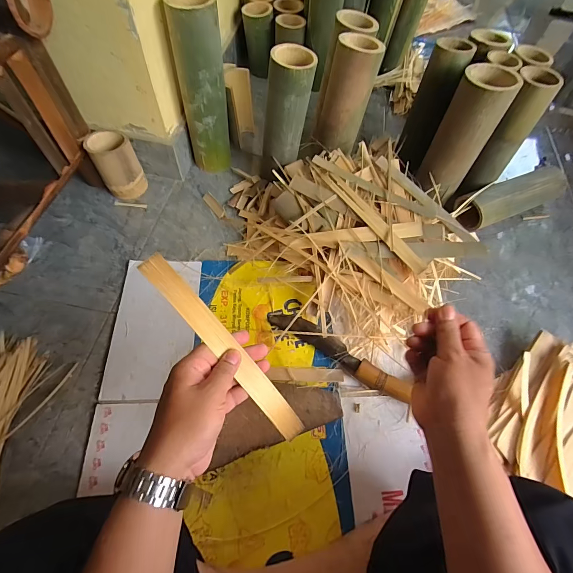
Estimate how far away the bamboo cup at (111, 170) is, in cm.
71.7
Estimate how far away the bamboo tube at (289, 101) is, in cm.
66.5
